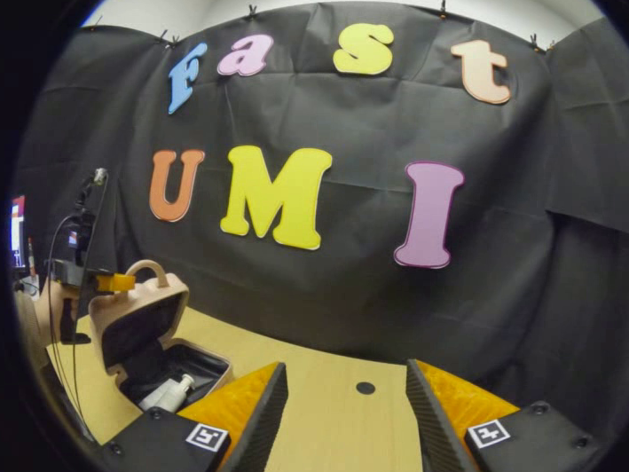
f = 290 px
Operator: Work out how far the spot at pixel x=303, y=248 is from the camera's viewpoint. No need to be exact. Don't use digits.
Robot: eighty-two centimetres
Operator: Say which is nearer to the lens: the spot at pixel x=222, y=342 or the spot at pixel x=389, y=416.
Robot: the spot at pixel x=389, y=416
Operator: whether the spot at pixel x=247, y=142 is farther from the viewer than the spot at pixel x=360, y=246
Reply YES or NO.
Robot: YES
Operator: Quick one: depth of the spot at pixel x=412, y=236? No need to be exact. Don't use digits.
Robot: seventy-two centimetres
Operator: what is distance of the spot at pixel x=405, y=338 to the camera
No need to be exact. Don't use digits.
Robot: seventy-six centimetres
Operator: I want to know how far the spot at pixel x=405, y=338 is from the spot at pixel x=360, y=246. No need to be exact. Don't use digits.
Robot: thirty-three centimetres
